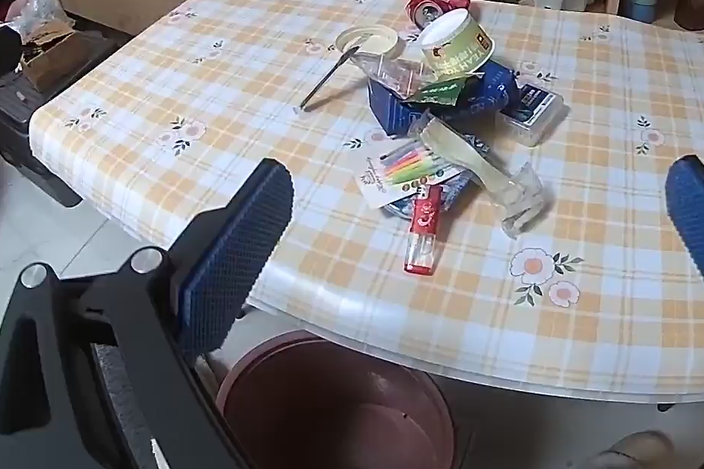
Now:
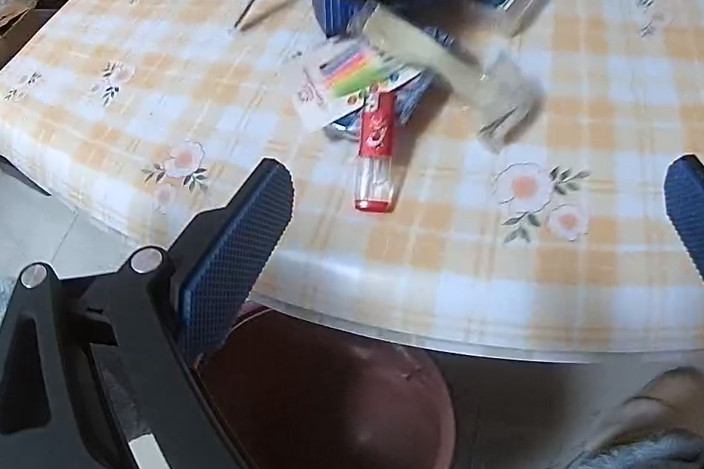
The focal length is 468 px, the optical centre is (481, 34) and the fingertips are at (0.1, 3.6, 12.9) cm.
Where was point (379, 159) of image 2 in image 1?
[426, 235]
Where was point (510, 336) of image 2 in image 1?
[514, 371]
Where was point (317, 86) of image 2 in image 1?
[378, 173]
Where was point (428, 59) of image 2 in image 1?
[467, 162]
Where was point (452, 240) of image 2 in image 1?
[476, 299]
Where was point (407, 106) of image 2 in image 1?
[449, 197]
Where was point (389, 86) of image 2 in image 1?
[436, 180]
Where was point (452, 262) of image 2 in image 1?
[475, 315]
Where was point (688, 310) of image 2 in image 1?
[650, 364]
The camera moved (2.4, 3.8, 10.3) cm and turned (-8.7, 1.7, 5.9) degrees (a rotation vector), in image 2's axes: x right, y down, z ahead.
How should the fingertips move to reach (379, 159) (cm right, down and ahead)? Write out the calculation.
In image 1: (426, 235)
Lens distortion: noticeable, but triangulation still works here
Without the rotation = (426, 235) rotated by (8.7, -1.7, -5.9) degrees = (432, 161)
Shift in x = 432 - 379 = 53 px
Pixels from centre = 432 - 481 = -49 px
Depth = (focal length · move right - pixels from centre · move ahead) / shift = (468 · 2.4 - (-49) · 10.3) / 53 = (1123.2 - (-504.7)) / 53 = 1627.9 / 53 = 30.7 cm
Right of the camera ≈ -6.9 cm
Down from the camera ≈ 8.6 cm
From the fingertips = (right, down, depth) - fingertips = (-6.9, 8.6, 30.7) - (0.1, 3.6, 12.9) = (-7.0, 5.0, 17.8) cm
Would the fingertips close on that exact spot? no
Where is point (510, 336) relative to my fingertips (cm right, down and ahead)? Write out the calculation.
In image 1: (514, 371)
Lens distortion: too large to triangulate
Estimated depth ≈ 22.9 cm
Right of the camera ≈ 1.7 cm
Down from the camera ≈ 17.5 cm
From the fingertips = (right, down, depth) - fingertips = (1.7, 17.5, 22.9) - (0.1, 3.6, 12.9) = (1.6, 13.9, 10.0) cm
Would the fingertips close on that exact spot? no
